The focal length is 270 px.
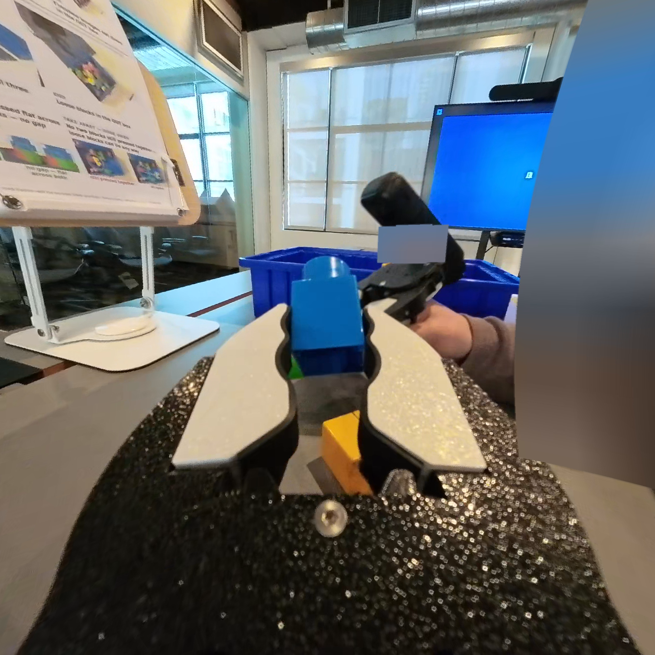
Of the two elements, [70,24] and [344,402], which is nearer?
[344,402]

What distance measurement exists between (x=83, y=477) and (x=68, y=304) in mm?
3204

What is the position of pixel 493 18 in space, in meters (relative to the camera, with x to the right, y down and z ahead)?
(1.515, -2.817, 2.503)

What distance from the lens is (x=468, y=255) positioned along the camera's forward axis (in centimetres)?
365.2

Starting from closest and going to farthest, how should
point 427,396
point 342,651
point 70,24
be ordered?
point 342,651 → point 427,396 → point 70,24

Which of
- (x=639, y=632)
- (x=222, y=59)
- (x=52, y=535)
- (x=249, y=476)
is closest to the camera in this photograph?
(x=249, y=476)

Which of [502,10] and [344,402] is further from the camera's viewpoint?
[502,10]

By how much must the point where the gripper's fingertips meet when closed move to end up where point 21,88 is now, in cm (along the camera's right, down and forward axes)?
(-30.3, -22.8, 12.8)

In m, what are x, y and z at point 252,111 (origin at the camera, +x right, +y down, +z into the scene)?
(-1.005, -2.917, 3.704)

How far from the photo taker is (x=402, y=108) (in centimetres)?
355.1

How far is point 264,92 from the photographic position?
3821mm

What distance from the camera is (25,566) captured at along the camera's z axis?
0.134 meters

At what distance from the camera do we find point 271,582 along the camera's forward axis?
4.2 centimetres

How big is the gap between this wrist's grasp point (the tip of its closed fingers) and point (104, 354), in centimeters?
32.6

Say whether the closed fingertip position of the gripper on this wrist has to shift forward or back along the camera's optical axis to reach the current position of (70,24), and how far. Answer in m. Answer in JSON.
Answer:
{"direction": "forward", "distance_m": 0.177}

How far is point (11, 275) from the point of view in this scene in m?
2.223

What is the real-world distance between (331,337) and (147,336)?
0.365 m

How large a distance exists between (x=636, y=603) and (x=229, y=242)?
183.45 inches

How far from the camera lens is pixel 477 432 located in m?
0.069

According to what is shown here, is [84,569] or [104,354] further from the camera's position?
[104,354]

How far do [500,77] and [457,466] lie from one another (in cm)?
464.9

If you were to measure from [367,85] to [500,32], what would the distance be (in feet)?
4.873

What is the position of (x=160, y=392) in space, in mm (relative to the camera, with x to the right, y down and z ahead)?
(-164, 64, 270)

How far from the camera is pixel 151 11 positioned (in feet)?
7.802

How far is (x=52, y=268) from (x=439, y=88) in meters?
4.498

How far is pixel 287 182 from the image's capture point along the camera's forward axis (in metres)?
4.286

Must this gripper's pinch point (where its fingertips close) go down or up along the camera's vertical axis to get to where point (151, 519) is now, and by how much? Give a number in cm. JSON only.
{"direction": "down", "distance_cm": 4.6}
